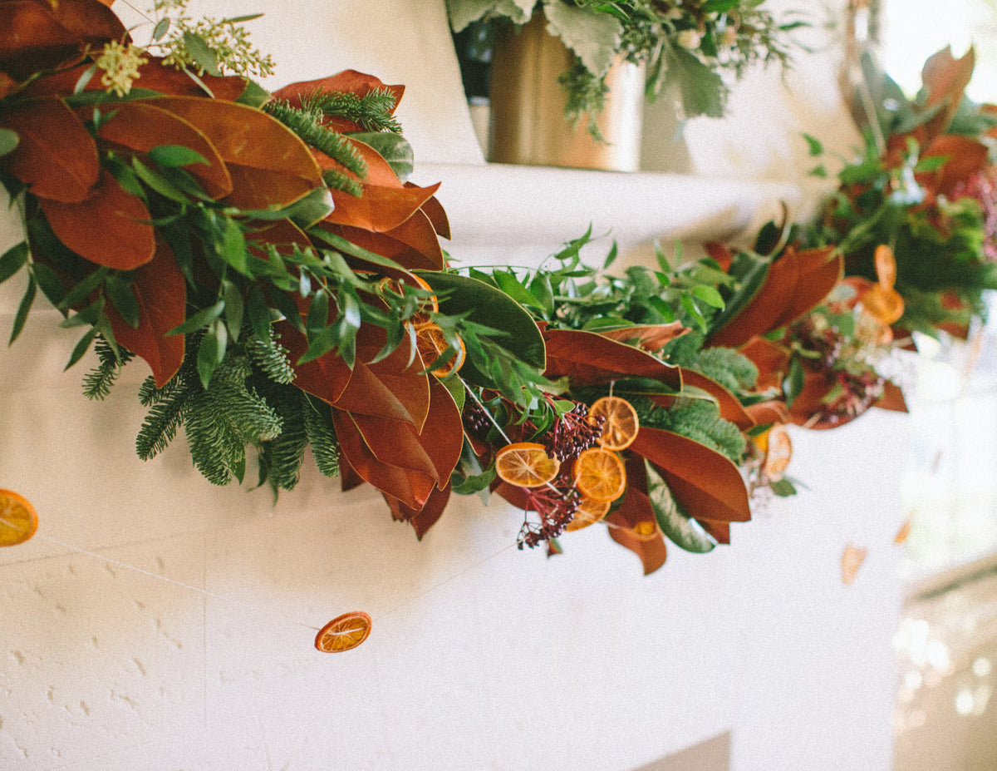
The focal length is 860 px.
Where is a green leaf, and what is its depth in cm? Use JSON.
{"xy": [489, 317], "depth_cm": 70.4}
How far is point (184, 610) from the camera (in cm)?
81.8
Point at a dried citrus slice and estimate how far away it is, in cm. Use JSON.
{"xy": [525, 464], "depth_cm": 75.9}
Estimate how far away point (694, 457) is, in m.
0.843
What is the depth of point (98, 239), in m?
0.604
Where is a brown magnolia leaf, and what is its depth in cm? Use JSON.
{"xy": [251, 152], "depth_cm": 60.6}
